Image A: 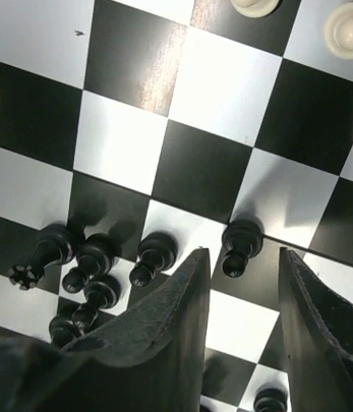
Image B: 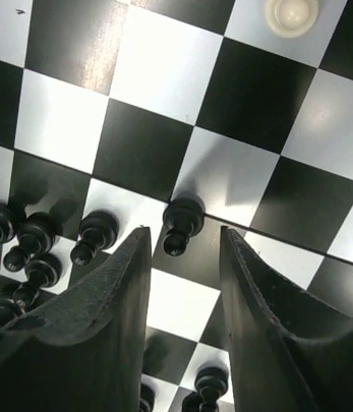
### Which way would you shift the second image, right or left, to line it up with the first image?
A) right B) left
A)

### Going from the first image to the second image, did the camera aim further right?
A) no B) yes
B)

